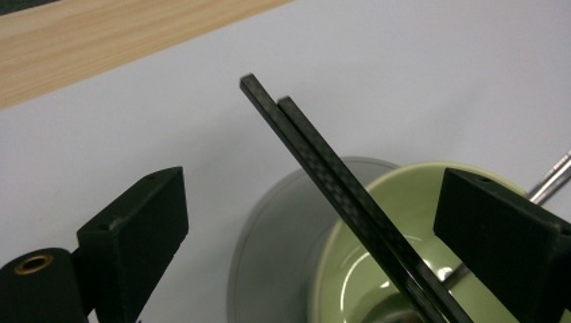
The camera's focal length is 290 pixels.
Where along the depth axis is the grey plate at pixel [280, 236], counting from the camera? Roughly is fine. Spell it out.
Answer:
Six inches
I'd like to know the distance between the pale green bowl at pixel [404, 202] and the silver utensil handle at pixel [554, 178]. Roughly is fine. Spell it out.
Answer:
Two inches
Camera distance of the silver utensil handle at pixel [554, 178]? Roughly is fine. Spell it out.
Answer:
Five inches
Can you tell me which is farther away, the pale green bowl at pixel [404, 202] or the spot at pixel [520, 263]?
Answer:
The pale green bowl at pixel [404, 202]
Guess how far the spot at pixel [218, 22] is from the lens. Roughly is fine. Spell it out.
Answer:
Ten inches
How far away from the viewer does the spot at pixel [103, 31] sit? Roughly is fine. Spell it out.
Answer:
Nine inches
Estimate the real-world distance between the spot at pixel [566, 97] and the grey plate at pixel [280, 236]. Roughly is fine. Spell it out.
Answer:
Eleven inches
